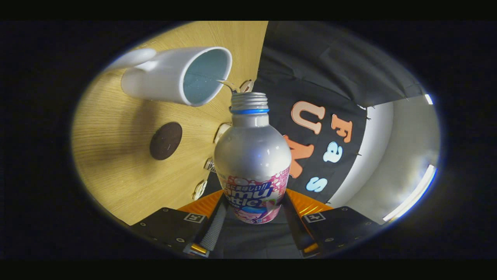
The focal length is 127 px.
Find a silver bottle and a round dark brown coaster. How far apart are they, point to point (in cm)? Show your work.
Silver bottle: at (252, 155), depth ~ 8.6 cm
Round dark brown coaster: at (166, 140), depth ~ 21.7 cm
Offset across the image ~ 17.6 cm
Depth offset = 21.7 - 8.6 = 13.1 cm
Straight-line distance = sqrt(offset across the image**2 + depth offset**2) = sqrt(17.6**2 + 13.1**2) = 21.9 cm
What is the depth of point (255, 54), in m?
0.461
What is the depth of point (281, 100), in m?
0.789
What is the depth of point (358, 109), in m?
0.719
